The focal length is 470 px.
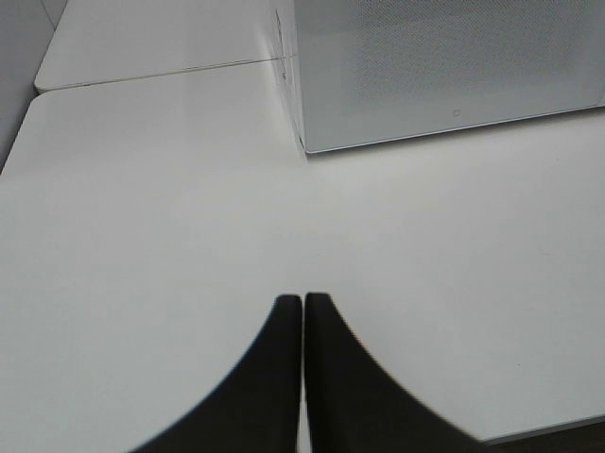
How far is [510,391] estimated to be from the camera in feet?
1.107

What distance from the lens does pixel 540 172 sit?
486 mm

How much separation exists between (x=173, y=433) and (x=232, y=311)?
1.132ft

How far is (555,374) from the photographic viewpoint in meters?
0.344

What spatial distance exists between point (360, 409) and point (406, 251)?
371mm

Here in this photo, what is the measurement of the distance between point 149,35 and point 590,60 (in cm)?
64.7

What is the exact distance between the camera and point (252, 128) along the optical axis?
576mm

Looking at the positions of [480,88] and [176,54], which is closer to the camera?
[480,88]

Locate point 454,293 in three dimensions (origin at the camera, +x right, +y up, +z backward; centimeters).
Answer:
(12.9, -7.4, -39.5)

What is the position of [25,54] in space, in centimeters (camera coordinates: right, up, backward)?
(-41.7, 23.0, -71.4)

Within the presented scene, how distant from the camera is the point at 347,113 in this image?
0.484m

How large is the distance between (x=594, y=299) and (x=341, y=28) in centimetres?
30.9

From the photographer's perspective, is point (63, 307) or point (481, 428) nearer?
point (481, 428)

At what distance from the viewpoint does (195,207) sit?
0.489 meters

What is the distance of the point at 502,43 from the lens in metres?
0.458

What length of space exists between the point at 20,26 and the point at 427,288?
707 millimetres

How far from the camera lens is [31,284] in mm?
435

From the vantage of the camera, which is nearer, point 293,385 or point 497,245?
point 293,385

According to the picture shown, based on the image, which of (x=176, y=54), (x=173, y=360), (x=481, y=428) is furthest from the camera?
(x=176, y=54)

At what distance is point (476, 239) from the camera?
1.421 feet

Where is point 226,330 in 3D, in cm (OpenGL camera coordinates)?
(-6.2, -10.3, -38.7)

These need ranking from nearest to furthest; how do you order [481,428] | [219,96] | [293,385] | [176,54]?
[293,385] < [481,428] < [219,96] < [176,54]

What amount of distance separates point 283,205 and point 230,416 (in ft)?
1.364
